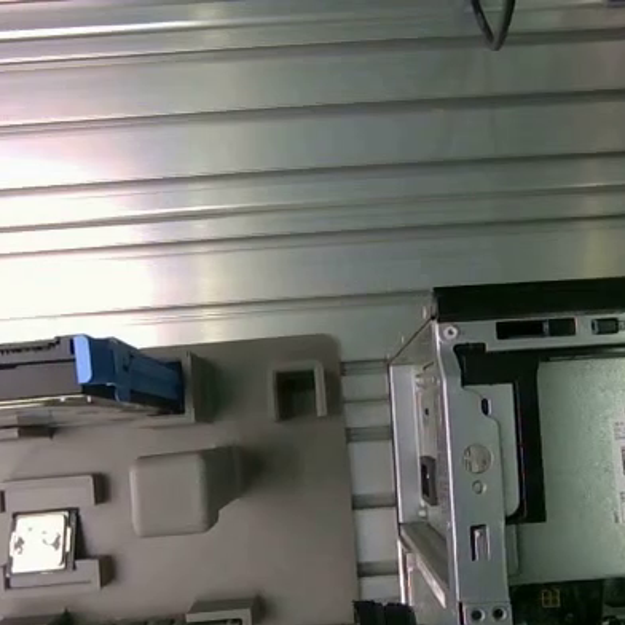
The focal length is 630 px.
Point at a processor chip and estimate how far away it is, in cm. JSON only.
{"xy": [42, 534], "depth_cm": 35.2}
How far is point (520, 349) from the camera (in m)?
0.21
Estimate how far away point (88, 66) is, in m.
0.38
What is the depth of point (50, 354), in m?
0.22
